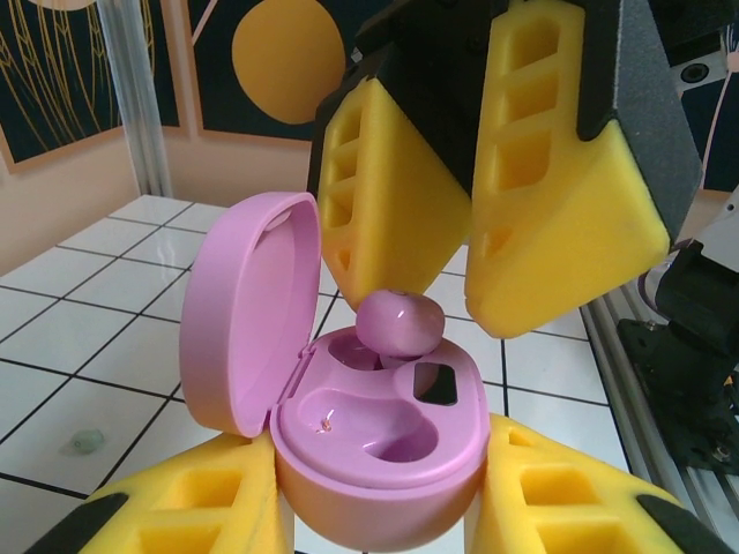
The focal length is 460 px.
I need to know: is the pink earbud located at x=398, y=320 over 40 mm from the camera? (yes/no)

Yes.

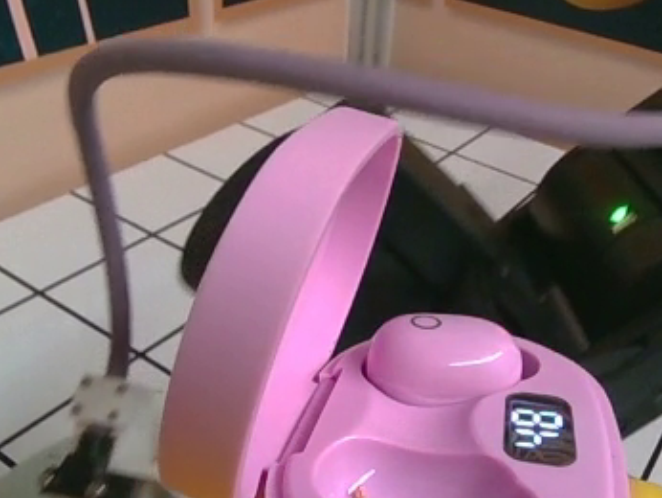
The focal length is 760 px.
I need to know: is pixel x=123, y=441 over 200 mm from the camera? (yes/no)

Yes.

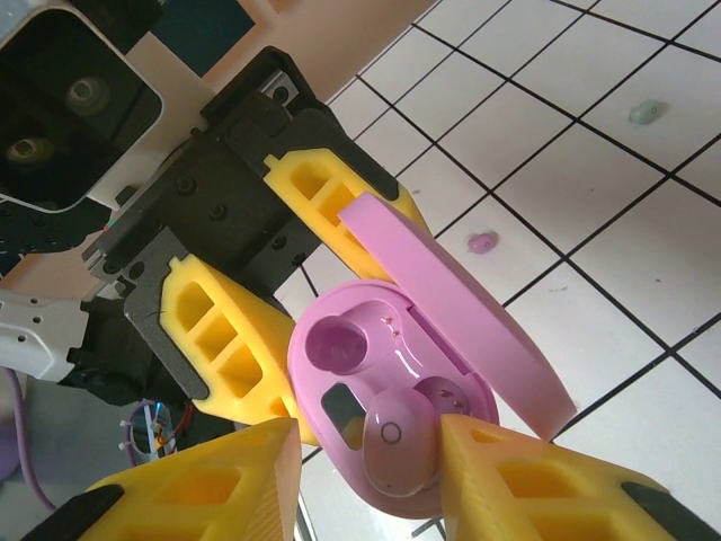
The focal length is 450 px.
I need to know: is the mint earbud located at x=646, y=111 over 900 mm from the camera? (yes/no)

No.

